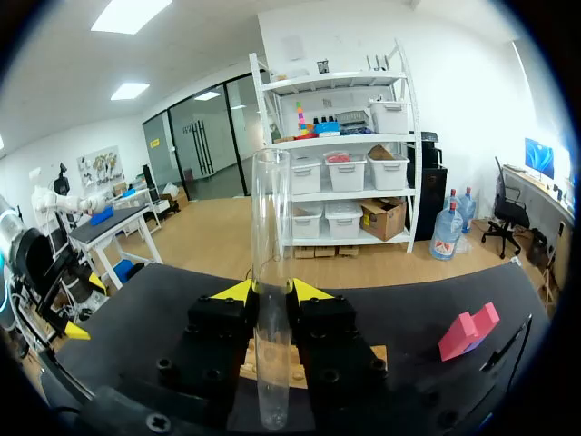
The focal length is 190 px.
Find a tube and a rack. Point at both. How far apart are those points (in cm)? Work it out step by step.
Tube: at (270, 163), depth ≈ 9.5 cm
Rack: at (267, 95), depth ≈ 136.6 cm
Gap across the image ≈ 91.9 cm
Depth gap = 136.6 − 9.5 = 127.1 cm
Total distance = √(gap across the image² + depth gap²) = √(91.9² + 127.1²) = 156.8 cm
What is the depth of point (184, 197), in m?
3.792
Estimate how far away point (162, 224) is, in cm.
306.2
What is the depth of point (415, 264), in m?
1.239
